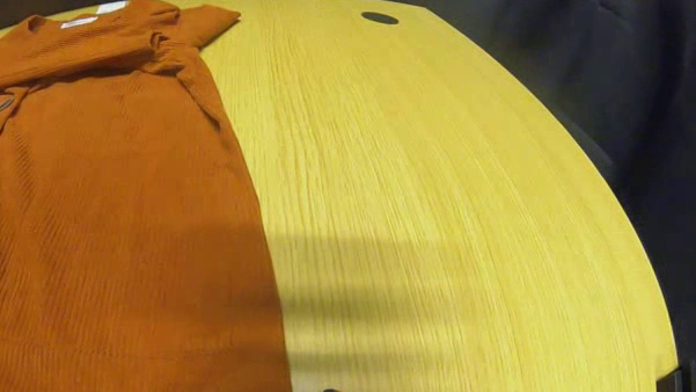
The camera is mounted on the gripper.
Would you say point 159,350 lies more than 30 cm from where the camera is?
No
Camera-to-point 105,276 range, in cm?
14.5 cm
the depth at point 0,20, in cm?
39.1 cm
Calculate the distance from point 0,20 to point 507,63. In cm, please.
107.2 cm
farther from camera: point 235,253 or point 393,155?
Point 393,155
